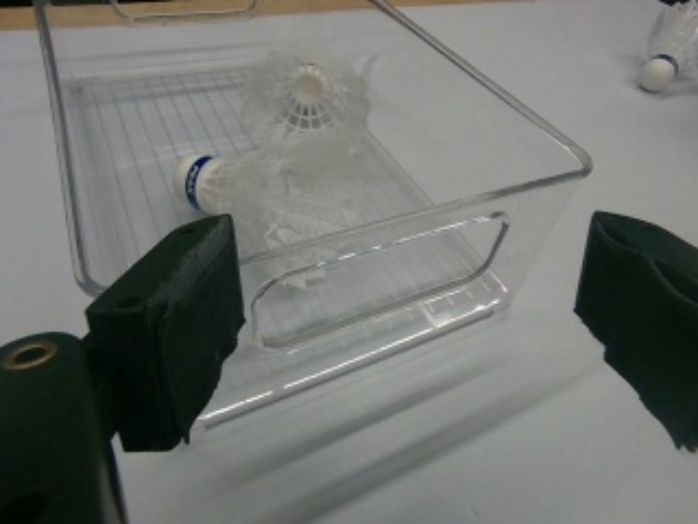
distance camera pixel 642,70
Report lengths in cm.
38.5 cm
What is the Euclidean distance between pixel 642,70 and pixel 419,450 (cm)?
39.2 cm
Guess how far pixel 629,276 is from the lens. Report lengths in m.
0.083 m
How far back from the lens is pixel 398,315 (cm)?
19.9 cm
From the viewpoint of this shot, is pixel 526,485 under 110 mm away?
no
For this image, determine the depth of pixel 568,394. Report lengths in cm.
18.0 cm
